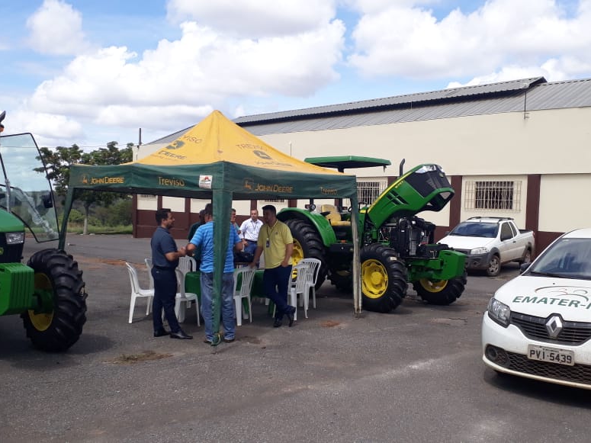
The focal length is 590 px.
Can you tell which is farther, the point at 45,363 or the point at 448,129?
the point at 448,129

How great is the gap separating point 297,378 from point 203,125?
16.4 ft

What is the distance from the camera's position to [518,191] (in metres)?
18.2

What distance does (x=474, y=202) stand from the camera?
1918 centimetres

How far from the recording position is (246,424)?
4.69 meters

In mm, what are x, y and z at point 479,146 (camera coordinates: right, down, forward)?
(5958, -2423, 18847)

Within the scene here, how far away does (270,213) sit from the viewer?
320 inches

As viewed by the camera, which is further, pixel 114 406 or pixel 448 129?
pixel 448 129

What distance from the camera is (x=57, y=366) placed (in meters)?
6.25

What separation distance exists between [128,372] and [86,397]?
806 millimetres

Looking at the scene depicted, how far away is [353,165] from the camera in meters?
11.2

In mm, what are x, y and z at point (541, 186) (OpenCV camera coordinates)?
(7480, -1066, 17585)

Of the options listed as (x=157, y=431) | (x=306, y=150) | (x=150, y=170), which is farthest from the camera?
(x=306, y=150)

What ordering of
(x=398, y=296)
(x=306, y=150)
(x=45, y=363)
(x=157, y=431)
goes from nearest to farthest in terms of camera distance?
(x=157, y=431), (x=45, y=363), (x=398, y=296), (x=306, y=150)

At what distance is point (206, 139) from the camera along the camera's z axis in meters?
9.04

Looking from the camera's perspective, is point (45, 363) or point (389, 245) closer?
point (45, 363)

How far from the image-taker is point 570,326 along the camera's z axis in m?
4.94

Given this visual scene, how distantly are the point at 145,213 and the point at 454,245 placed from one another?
61.6ft

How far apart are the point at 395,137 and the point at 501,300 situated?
1606 centimetres

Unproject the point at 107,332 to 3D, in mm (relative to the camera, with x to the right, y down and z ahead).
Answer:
(-2473, 1460, 7863)

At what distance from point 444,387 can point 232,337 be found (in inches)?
111

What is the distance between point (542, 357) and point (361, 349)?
8.19ft

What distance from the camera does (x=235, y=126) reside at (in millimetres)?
9709
